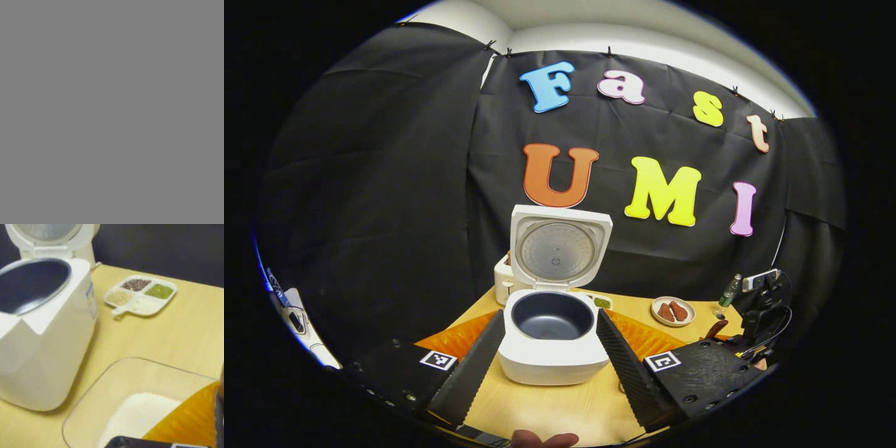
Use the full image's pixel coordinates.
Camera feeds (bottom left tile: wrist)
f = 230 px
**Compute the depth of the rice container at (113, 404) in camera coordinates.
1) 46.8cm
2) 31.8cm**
2

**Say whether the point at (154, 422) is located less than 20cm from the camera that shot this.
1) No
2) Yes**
1

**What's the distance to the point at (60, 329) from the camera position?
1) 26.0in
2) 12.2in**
2

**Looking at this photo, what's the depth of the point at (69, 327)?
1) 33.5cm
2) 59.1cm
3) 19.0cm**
1

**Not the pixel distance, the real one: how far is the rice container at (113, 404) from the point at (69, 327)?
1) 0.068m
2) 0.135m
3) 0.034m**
2

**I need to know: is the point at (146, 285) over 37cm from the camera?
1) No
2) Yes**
2

